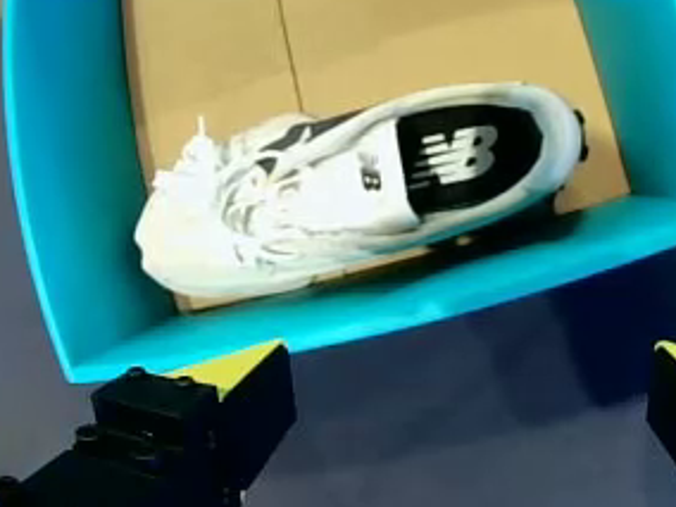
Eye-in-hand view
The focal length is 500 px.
Please report the distance between the lens and pixel (322,255). Report lengths in centimeters. Tell me briefly.
Roughly 26.1 cm.
Camera-to-pixel (643,453) range in centimeters? Tell me briefly.
The camera is 33.3 cm from pixel (643,453).
What distance is pixel (365,401) from the camera at in centimeters? Tell me briefly.
37.4 cm, roughly.
